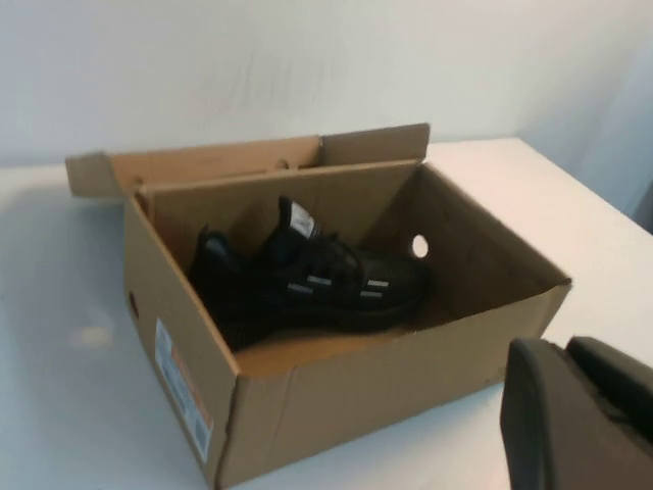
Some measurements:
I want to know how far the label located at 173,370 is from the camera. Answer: ~18.4 inches.
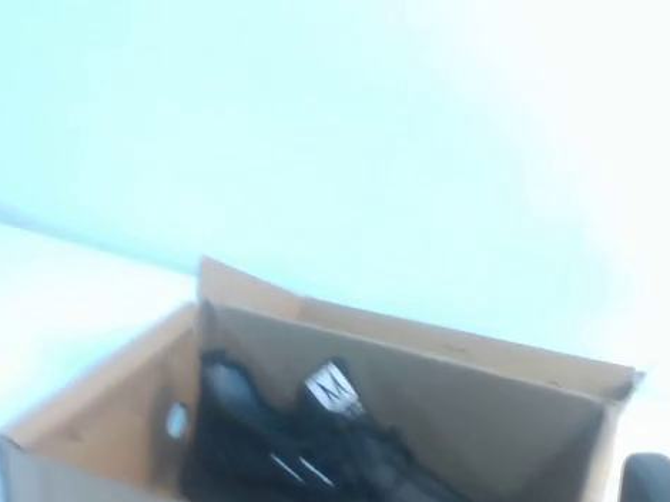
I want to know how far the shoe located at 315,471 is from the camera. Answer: ~22.3 inches.
